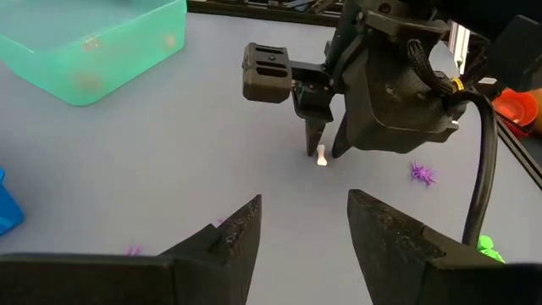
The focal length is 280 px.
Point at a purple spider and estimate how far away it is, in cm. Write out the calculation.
Location: (422, 174)
Opposite edges: (412, 169), (433, 179)
Span in pixels = sqrt((433 - 412)**2 + (179 - 169)**2) = 23 px
Physical span ~ 2.4 cm
Distance = focal length * physical span / span in pixels = 280 * 2.4 / 23 = 29.2 cm
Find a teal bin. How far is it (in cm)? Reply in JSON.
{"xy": [80, 45], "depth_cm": 24.0}
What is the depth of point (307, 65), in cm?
21.0
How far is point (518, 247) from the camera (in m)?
0.25
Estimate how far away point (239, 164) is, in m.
0.26
